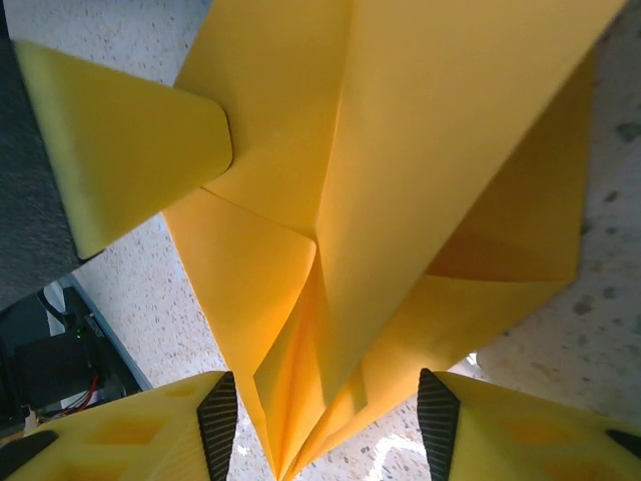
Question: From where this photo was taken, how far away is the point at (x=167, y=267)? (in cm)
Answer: 23.6 cm

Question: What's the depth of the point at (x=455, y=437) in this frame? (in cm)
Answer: 6.9 cm

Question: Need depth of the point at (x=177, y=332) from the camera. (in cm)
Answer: 24.3 cm

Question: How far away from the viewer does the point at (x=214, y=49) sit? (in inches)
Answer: 3.5 in

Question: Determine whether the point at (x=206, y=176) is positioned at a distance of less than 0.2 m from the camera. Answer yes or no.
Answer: yes

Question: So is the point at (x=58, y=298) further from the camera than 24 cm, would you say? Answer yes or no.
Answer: yes

